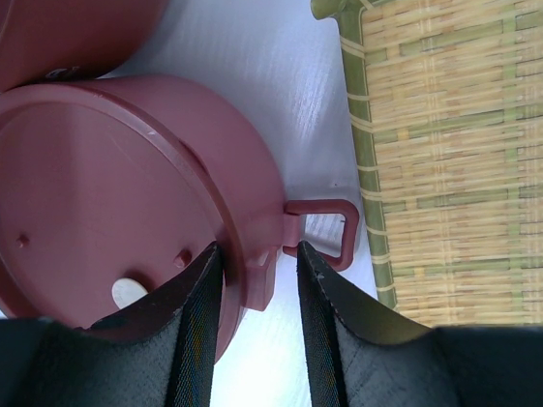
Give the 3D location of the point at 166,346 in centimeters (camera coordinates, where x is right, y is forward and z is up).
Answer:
(-1.7, 6.1, -2.3)

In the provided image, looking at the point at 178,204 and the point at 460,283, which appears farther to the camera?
the point at 460,283

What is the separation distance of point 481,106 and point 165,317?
5.76 inches

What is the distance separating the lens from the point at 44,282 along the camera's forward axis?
7.84 inches

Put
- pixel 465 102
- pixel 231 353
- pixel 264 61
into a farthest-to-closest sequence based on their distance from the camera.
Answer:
pixel 231 353
pixel 264 61
pixel 465 102

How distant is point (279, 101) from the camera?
0.181 metres

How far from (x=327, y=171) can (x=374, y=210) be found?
2.9 cm

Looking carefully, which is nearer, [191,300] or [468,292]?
[191,300]

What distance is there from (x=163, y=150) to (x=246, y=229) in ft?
0.146

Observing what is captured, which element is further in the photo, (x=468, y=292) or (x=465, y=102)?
(x=468, y=292)

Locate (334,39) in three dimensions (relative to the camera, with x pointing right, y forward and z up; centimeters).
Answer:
(2.8, 16.4, 7.2)

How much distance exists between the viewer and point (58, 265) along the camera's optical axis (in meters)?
0.194

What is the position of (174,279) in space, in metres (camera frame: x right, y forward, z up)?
(-0.026, 0.103, -0.021)

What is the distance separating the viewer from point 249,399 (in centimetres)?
26.3

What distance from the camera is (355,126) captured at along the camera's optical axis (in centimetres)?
16.5

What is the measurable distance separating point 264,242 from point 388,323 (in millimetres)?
97

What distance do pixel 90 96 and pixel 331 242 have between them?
0.131m

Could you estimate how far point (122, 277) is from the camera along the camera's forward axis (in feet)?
0.602

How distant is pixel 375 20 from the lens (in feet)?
0.475

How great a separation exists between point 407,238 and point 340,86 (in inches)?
3.08

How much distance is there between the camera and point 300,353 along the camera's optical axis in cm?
23.4

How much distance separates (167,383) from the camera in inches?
2.38

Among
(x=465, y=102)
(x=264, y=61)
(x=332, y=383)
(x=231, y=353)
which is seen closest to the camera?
(x=332, y=383)
